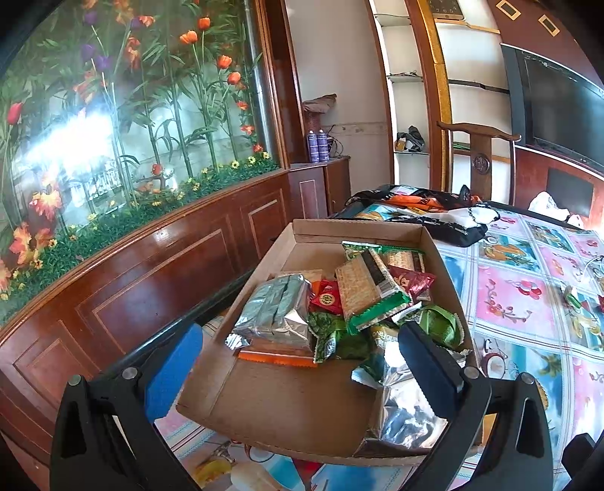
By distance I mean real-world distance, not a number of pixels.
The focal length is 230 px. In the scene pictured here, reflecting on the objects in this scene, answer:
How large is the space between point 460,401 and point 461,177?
1639mm

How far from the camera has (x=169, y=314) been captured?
0.863 m

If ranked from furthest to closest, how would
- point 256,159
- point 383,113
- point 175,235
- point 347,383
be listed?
point 383,113 > point 256,159 > point 175,235 > point 347,383

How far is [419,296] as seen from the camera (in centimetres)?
20.9

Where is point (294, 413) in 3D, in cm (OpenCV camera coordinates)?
(-0.5, 12.1, 14.7)

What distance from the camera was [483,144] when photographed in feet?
2.483

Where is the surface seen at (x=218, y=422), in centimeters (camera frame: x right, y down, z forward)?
(-6.6, 13.5, 14.3)

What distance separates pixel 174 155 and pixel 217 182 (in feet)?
0.839

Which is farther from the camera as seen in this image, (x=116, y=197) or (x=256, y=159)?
(x=256, y=159)

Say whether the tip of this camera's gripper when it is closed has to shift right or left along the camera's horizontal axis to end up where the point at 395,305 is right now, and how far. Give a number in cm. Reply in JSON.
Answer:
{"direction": "right", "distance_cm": 7.1}

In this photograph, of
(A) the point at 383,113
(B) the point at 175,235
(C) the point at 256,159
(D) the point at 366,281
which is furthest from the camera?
(A) the point at 383,113

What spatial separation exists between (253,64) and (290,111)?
17.65 inches

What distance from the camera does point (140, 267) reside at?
732 mm

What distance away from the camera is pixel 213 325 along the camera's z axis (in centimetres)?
24.9

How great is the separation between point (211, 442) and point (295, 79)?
1.711 metres

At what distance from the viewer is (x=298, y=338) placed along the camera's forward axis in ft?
0.520

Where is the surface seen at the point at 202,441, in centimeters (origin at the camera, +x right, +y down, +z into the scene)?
(-7.8, 14.9, 12.7)

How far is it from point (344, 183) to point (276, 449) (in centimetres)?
175.4

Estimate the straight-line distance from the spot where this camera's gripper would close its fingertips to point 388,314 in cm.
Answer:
7.5

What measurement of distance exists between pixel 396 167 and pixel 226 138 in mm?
1071

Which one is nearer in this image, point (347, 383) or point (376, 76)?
point (347, 383)

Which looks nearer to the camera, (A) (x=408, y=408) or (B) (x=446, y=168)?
(A) (x=408, y=408)

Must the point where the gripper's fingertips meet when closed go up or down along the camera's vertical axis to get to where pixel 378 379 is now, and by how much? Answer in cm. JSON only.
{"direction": "down", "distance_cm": 5.3}

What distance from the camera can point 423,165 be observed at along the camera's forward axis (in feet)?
4.302

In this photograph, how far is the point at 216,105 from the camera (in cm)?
94.2

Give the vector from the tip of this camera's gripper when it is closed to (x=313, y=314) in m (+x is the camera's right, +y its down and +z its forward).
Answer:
(0.011, 0.017, 0.063)

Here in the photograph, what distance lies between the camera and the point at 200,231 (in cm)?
94.2
